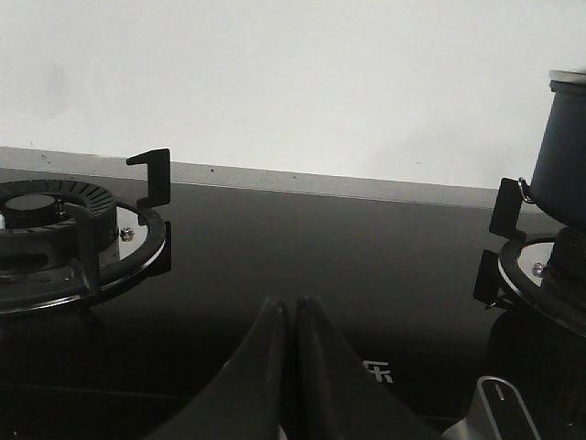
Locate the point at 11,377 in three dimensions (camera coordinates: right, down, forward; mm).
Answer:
(-136, 84, 219)

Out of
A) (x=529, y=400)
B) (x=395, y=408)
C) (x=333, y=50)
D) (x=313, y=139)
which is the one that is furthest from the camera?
(x=313, y=139)

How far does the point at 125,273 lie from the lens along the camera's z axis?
0.982 ft

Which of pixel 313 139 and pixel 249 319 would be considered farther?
pixel 313 139

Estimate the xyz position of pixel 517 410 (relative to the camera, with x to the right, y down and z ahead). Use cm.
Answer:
(8.4, 7.8, 17.0)

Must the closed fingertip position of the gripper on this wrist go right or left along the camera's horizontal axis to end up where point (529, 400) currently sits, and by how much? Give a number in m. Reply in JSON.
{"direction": "right", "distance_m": 0.120}

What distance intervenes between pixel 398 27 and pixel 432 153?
0.157 metres

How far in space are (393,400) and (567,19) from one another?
0.577 meters

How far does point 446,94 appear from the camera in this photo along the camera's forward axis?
1.781ft

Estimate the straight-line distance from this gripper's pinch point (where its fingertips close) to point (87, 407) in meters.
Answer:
0.142

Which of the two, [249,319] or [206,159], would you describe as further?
[206,159]

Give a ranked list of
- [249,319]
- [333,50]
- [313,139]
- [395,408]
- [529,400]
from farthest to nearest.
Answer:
[313,139] → [333,50] → [249,319] → [529,400] → [395,408]

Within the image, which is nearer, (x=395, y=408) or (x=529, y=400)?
(x=395, y=408)

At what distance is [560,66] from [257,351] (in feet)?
1.886

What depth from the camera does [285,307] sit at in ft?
0.342

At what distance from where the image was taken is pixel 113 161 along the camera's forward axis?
559 millimetres

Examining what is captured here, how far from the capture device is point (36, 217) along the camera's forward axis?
12.21 inches

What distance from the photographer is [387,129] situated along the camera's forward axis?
1.836ft

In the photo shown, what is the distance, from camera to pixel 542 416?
221 mm

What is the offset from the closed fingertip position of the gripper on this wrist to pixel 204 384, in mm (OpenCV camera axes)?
(-43, 57, 107)

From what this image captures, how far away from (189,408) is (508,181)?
364mm

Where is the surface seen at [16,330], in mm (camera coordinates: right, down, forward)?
(-153, 71, 251)

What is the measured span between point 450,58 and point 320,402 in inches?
20.86

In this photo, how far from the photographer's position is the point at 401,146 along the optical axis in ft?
1.860

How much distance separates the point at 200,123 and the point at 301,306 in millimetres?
485

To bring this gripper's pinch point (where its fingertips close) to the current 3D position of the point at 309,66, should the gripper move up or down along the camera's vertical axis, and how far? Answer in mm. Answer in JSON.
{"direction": "up", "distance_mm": 193}

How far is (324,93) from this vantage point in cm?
54.5
